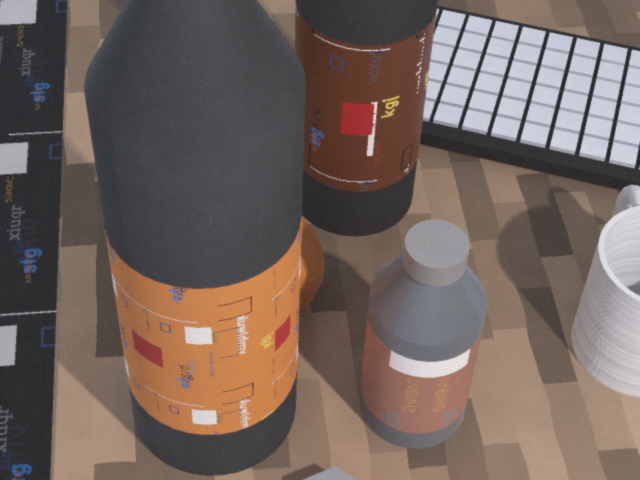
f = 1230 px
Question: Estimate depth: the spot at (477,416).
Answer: around 0.667 m

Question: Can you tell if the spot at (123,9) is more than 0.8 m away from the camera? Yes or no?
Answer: no

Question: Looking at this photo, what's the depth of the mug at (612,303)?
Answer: around 0.641 m

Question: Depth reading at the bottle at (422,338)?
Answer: around 0.582 m

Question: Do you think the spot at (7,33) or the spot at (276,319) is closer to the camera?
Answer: the spot at (276,319)

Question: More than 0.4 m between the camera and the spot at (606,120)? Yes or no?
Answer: yes

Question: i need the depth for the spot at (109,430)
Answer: around 0.654 m

